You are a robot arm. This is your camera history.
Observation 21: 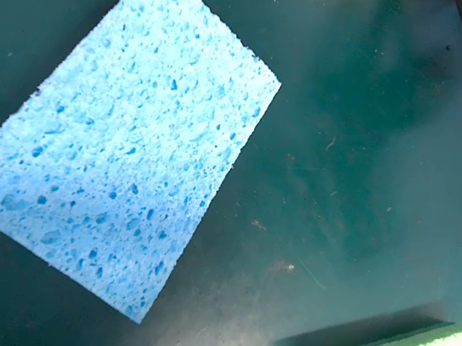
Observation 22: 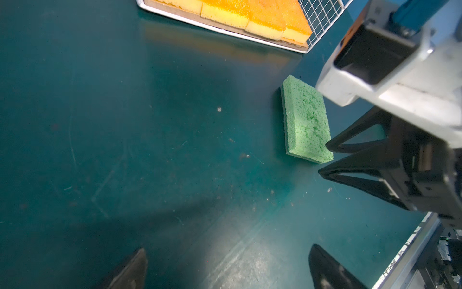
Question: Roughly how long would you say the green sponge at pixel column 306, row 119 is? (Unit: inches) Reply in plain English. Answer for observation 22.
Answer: The true length of the green sponge at pixel column 306, row 119, not its pixel size, is 4.5 inches.

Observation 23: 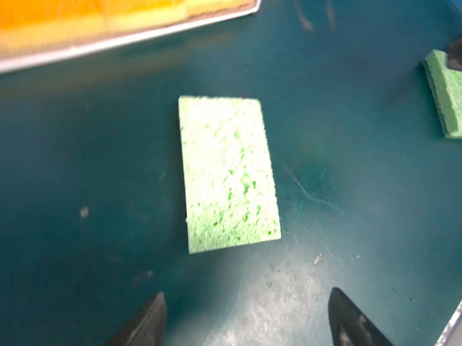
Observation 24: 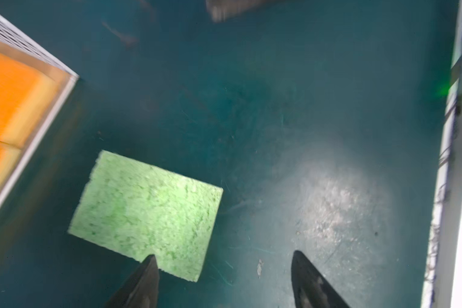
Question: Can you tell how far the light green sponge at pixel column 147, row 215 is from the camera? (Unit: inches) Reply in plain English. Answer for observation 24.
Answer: The light green sponge at pixel column 147, row 215 sits 6.7 inches from the camera.

